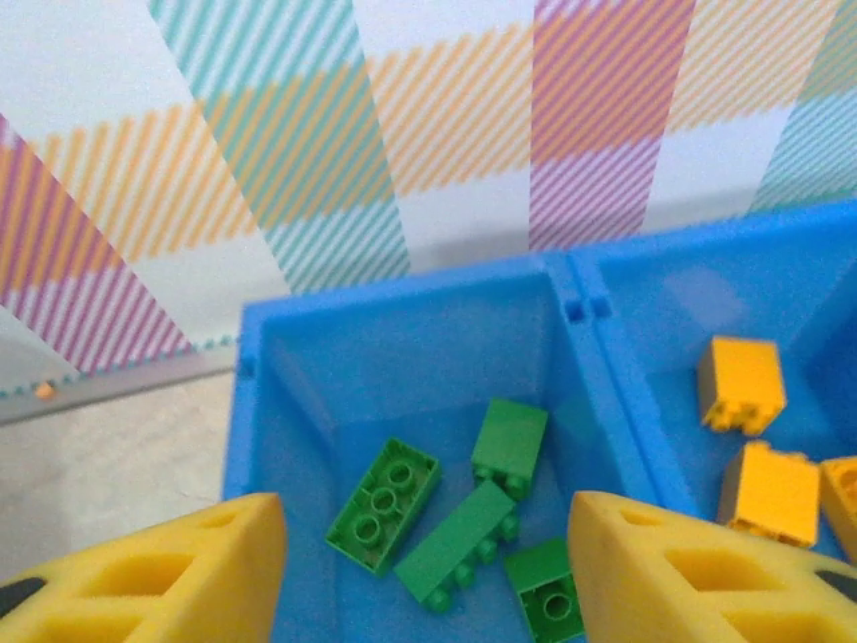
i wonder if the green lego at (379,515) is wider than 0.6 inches Yep.
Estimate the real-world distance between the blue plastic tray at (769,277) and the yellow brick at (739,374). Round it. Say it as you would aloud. Two inches.
